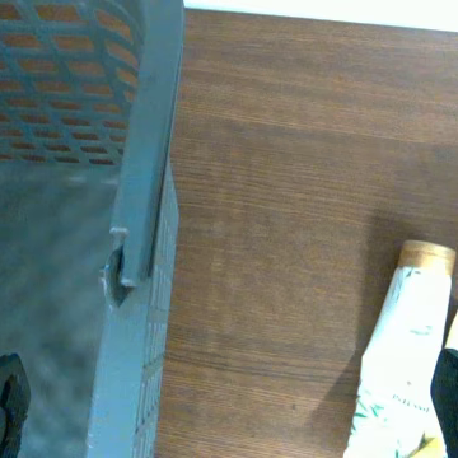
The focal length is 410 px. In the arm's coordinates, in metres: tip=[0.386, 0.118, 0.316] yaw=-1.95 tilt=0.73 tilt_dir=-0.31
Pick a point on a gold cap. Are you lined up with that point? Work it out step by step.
Gold cap: pixel (425, 255)
Spot straight below the gripper: (248, 352)
Error right in the picture ~ 0.165 m
Error up in the picture ~ 0.091 m
Picture right, in the arm's axes = (cos(yaw), sin(yaw)) = (cos(-1.95), sin(-1.95)) = (-0.370, -0.929)
Picture up, in the arm's axes = (-sin(yaw), cos(yaw)) = (0.929, -0.370)
Move = error right * picture right + error up * picture up = 0.165 * (-0.370, -0.929) + 0.091 * (0.929, -0.370) = (0.023, -0.187) m
New position = tip + move = (0.386, 0.118) + (0.023, -0.187) = (0.409, -0.069) m
Length of the move = sqrt(0.023**2 + (-0.187)**2) = 0.188 m
Lined up (within 0.02 m)? 0.188 >= 0.02, so no
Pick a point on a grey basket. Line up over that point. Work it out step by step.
Grey basket: pixel (0, 210)
Spot straight below the gripper: (248, 352)
Error right in the picture ~ -0.252 m
Error up in the picture ~ 0.134 m
Picture right, in the arm's axes = (cos(yaw), sin(yaw)) = (cos(-1.95), sin(-1.95)) = (-0.370, -0.929)
Picture up, in the arm's axes = (-sin(yaw), cos(yaw)) = (0.929, -0.370)
Move = error right * picture right + error up * picture up = -0.252 * (-0.370, -0.929) + 0.134 * (0.929, -0.370) = (0.218, 0.185) m
New position = tip + move = (0.386, 0.118) + (0.218, 0.185) = (0.604, 0.303) m
Length of the move = sqrt(0.218**2 + 0.185**2) = 0.286 m
Lined up before the move (within 0.02 m)? 0.286 >= 0.02, so no
